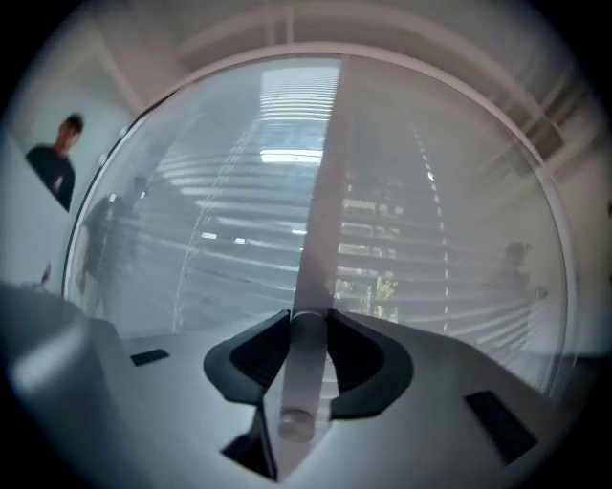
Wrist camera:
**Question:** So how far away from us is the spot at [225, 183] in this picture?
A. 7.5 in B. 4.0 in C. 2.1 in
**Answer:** A.

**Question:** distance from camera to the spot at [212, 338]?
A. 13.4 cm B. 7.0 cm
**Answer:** A.

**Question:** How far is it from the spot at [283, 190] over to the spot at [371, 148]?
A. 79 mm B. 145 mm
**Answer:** B.

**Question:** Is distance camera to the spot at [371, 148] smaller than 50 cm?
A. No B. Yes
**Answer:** B.

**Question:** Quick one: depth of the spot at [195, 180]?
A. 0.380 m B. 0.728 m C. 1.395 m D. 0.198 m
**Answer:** D.

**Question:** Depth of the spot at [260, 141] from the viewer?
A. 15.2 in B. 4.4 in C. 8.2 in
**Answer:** C.

